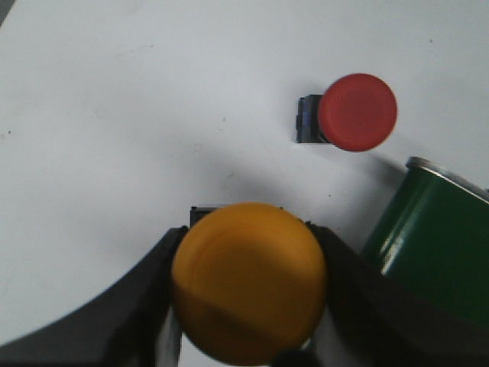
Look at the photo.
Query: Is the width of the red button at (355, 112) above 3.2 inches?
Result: no
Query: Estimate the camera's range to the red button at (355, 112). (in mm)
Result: about 180 millimetres
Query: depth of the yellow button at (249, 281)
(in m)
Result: about 0.094 metres
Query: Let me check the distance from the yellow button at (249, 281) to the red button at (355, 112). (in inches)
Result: about 4.5 inches
